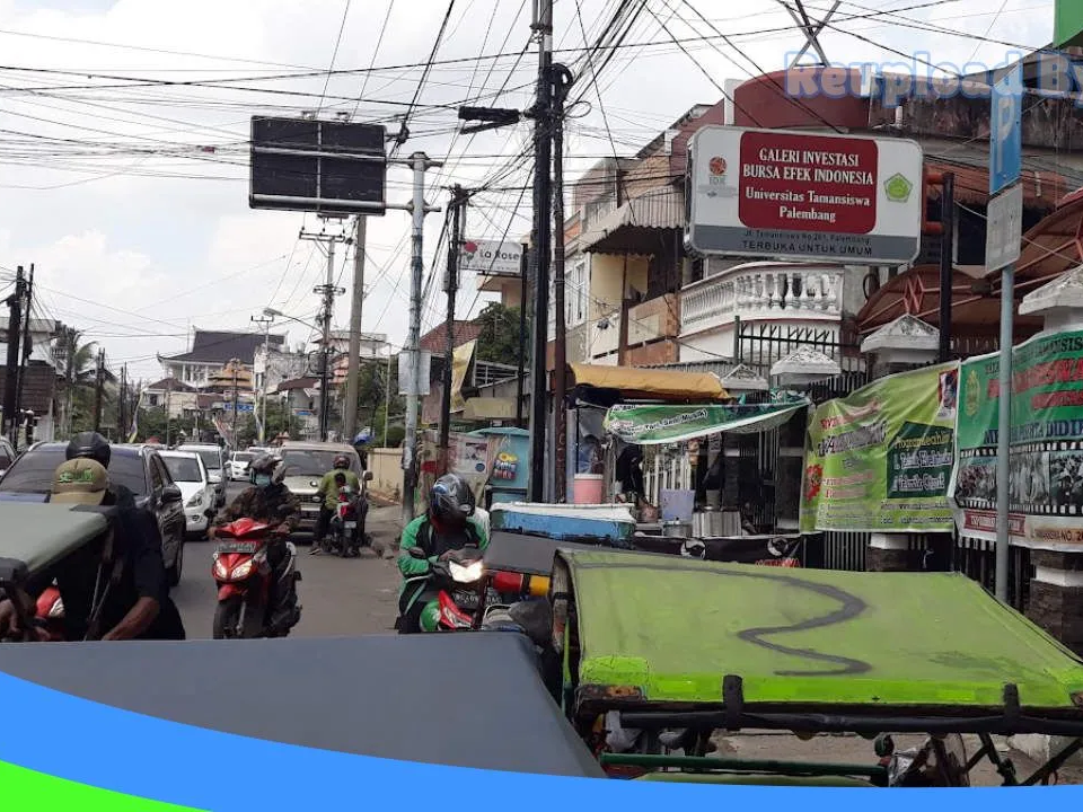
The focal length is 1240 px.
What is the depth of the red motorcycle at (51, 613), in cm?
510.2
